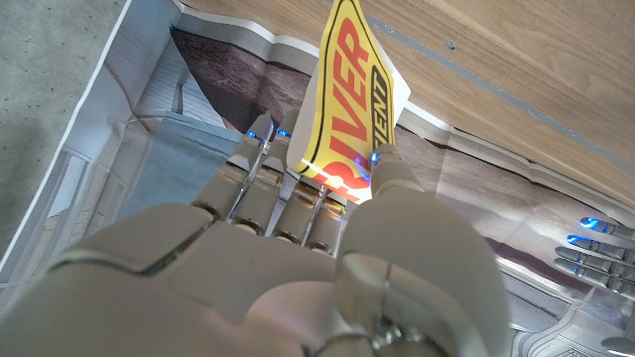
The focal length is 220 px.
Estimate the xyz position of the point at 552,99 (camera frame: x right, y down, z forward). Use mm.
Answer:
(351, -115, 323)

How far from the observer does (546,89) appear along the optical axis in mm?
310

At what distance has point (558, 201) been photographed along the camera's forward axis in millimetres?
534

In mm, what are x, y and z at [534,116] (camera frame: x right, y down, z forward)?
(381, -108, 379)

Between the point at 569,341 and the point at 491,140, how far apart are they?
2.059 feet

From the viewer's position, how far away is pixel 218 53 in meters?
0.466

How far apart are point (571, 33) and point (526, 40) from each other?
0.114ft

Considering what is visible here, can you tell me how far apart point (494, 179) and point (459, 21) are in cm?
40.9

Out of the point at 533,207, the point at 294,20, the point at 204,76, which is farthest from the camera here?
the point at 533,207

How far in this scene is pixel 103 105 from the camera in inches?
16.59

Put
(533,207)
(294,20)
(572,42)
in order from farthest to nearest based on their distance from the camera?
(533,207)
(294,20)
(572,42)

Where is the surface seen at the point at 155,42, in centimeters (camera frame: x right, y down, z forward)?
(-34.2, -28.4, 47.6)

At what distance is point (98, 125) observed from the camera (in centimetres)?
42.8

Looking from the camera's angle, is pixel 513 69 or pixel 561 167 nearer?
pixel 513 69

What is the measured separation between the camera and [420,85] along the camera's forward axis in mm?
429

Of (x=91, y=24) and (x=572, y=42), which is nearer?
(x=572, y=42)

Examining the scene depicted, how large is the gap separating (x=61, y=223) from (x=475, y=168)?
0.901m

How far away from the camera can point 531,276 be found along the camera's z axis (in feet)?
1.898

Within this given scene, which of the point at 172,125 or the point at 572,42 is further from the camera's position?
the point at 172,125

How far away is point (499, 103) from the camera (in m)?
0.383

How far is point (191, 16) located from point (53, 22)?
245 millimetres

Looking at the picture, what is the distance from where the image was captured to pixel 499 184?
0.527m

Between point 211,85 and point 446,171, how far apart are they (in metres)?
0.566
